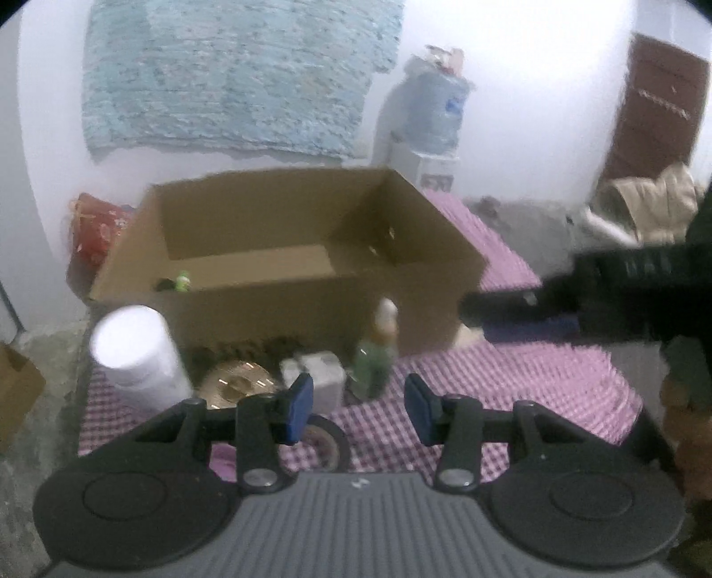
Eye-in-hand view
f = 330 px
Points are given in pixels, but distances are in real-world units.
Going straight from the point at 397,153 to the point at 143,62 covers 124.6 centimeters.
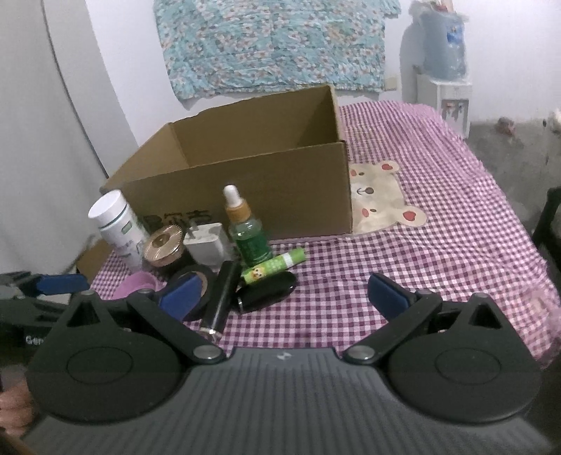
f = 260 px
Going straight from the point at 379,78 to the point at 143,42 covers 134.9 centimeters.
